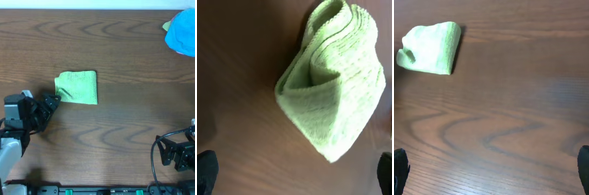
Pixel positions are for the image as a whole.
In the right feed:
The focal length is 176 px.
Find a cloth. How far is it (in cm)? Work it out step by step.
Position in the image: (430, 48)
Opposite edges: (424, 72), (431, 25)
Apparent size = √((431 - 424)² + (72 - 25)²) = 48 px
Real size ≈ 11.7 cm
Distance = focal length · real size / apparent size = 176 · 11.7 / 48 = 42.9 cm
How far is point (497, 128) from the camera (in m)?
0.323
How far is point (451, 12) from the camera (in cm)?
49.3
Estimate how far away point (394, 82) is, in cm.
46.2
